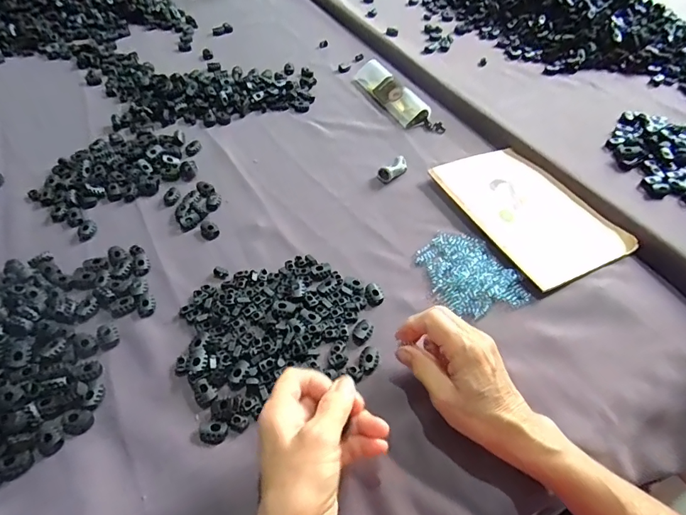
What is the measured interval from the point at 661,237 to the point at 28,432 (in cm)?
63.7

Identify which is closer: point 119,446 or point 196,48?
point 119,446

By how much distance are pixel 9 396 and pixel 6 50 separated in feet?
2.230

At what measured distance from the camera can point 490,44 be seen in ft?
2.579

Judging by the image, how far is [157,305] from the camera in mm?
418

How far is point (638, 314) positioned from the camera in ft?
1.400

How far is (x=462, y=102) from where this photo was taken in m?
0.662

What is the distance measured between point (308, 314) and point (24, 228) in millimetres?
339

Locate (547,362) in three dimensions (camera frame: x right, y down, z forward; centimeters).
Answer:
(18.7, 9.6, 39.1)

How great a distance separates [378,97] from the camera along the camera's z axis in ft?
2.207

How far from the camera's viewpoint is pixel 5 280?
410 millimetres

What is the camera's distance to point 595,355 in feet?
1.288

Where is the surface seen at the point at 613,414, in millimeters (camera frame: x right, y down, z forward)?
(237, 137, 374)

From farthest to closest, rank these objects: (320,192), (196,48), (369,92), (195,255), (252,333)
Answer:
(196,48) > (369,92) > (320,192) > (195,255) > (252,333)

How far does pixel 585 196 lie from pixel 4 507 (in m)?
0.636

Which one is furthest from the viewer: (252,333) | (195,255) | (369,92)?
(369,92)

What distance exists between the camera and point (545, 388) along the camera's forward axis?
38.0cm

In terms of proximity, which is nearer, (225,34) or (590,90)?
(590,90)

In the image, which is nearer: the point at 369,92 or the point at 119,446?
the point at 119,446

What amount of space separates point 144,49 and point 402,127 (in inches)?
18.93

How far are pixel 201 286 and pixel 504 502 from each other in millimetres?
328

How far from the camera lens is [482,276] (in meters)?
0.449

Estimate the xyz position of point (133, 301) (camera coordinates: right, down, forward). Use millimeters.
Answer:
(-203, 42, 415)
